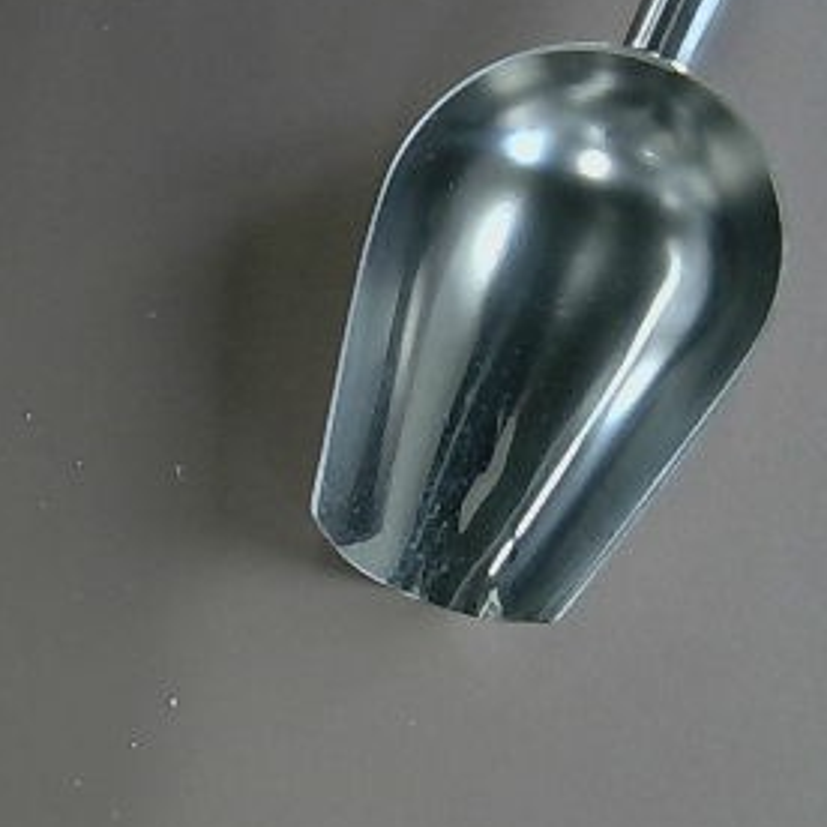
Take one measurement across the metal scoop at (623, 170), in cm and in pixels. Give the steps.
Real span ≈ 8.6 cm
Endpoints: (424, 117), (778, 211)
Span in the image = √((778 - 424)² + (211 - 117)²) = 366 px
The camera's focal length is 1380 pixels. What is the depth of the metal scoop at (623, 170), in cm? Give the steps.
Distance = focal length × real span / span in the image = 1380 × 8.6 / 366 = 32.4 cm
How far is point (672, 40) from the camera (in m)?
0.323
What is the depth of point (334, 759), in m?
0.379
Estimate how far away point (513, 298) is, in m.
0.350
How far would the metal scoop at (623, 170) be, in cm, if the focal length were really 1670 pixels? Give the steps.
Distance = focal length × real span / span in the image = 1670 × 8.6 / 366 = 39.2 cm
